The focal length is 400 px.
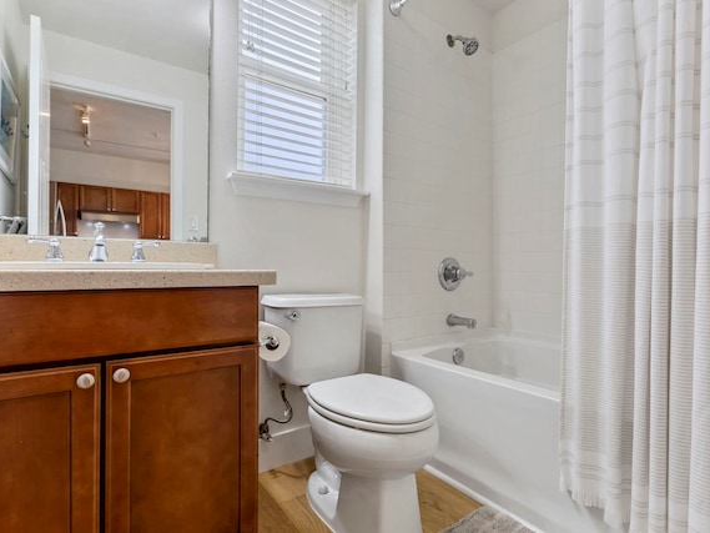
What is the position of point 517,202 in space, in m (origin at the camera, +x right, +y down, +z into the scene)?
(0.94, -0.37, 2.28)

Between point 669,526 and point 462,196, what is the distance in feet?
5.45

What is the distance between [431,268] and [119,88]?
153 cm

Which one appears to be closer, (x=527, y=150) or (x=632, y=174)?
(x=632, y=174)

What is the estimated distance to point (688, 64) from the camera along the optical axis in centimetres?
95

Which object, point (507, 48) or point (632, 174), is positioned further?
point (507, 48)

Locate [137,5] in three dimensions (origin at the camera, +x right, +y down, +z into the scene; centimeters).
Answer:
(-80, -97, 153)

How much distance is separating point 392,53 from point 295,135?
63 centimetres

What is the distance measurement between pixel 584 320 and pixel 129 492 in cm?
126

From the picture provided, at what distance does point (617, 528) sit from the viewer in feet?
3.64

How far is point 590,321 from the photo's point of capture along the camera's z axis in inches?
45.1

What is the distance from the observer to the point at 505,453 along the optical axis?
4.67 ft

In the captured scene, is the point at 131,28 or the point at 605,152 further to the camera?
the point at 131,28

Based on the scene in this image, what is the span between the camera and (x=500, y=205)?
93.3 inches

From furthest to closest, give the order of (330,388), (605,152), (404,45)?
(404,45)
(330,388)
(605,152)

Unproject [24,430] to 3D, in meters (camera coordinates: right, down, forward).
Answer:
(-0.66, 0.33, 0.83)

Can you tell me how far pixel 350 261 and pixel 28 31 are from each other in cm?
143

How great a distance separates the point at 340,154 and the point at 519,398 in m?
1.39

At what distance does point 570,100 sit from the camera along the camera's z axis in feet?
4.05

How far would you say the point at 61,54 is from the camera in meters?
1.41

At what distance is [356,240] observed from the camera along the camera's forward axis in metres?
2.02

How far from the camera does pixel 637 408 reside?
1.01 meters

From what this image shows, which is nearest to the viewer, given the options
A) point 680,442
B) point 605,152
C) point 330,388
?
point 680,442
